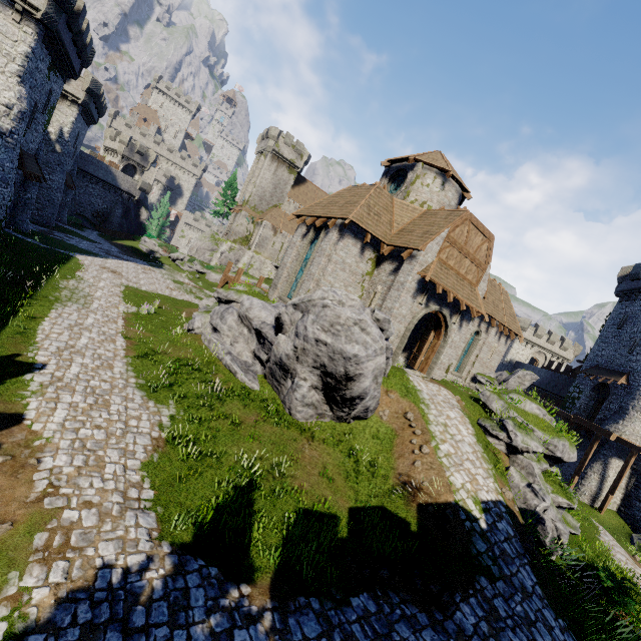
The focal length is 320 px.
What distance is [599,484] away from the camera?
25672 mm

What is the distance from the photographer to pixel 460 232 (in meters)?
17.2

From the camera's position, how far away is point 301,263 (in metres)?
20.2

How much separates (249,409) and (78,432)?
5869mm

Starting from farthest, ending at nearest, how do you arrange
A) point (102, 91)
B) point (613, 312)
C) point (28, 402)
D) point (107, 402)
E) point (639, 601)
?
point (102, 91)
point (613, 312)
point (639, 601)
point (107, 402)
point (28, 402)

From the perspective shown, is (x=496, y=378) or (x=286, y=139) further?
(x=286, y=139)

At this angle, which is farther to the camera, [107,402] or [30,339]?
[30,339]

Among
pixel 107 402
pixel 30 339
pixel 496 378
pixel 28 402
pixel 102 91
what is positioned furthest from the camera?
pixel 102 91

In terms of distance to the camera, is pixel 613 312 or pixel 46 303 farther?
pixel 613 312

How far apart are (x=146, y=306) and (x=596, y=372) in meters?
41.1

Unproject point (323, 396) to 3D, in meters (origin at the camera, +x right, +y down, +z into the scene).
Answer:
(0.10, 3.07, 13.03)

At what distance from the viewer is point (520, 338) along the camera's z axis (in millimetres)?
28906

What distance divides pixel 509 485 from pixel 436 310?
29.4 ft

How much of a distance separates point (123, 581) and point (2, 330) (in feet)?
35.8

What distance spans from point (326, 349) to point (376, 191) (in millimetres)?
11311

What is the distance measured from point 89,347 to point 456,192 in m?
21.7

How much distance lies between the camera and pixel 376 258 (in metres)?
18.7

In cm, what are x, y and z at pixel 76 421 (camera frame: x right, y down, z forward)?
(-663, 274, 872)

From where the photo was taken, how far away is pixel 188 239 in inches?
3108

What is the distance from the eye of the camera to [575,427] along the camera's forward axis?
1251 inches

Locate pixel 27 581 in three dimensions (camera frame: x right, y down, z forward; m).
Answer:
(-4.52, 4.02, 4.94)

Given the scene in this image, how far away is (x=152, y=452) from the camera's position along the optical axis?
351 inches

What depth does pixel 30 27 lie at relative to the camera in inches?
757
